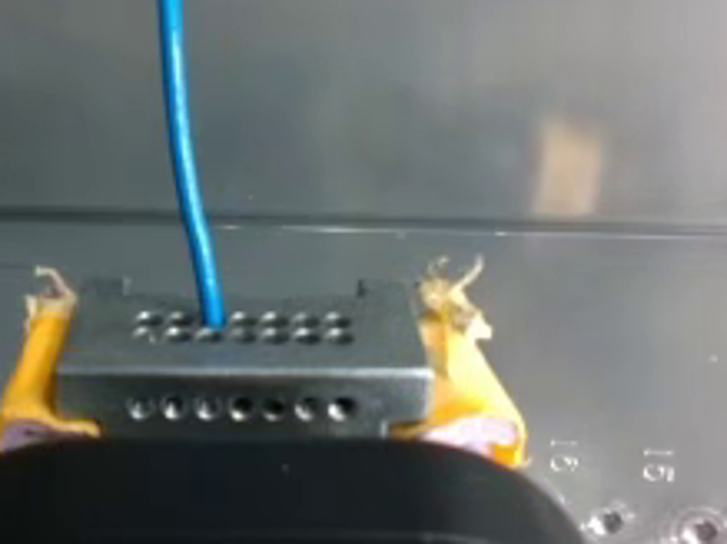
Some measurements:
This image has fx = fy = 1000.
The image puts the connector at column 234, row 383 at a depth of 10.6cm.
The distance between the camera and pixel column 496, row 532 comes out to 8.1cm.
Straight-line distance, the connector at column 234, row 383 to pixel column 496, row 532: 3.6cm.
Relative to the camera, pixel column 353, row 134 sits at a depth of 23.4cm.
